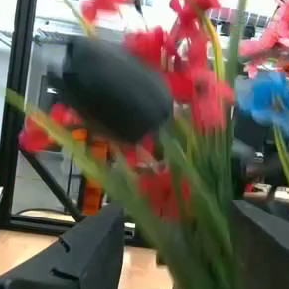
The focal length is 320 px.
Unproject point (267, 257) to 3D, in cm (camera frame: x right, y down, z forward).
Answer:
(3.0, 2.7, 7.7)

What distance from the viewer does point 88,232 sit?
0.257ft

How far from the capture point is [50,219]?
2.793 feet

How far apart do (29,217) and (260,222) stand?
844mm

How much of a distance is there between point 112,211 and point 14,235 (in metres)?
0.752

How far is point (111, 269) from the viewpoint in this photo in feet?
0.274

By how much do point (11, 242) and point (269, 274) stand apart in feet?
2.433

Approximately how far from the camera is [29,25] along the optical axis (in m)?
0.760

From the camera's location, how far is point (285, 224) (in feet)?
0.267

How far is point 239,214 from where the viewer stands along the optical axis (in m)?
0.093

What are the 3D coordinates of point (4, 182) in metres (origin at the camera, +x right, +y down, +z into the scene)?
(-0.337, 0.091, 0.768)

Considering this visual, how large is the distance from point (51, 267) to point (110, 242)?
0.021 metres

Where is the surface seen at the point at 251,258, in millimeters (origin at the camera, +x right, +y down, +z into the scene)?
(29, 31, 85)

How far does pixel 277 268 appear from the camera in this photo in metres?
0.072

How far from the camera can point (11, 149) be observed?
769 millimetres

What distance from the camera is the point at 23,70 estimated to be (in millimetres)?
764
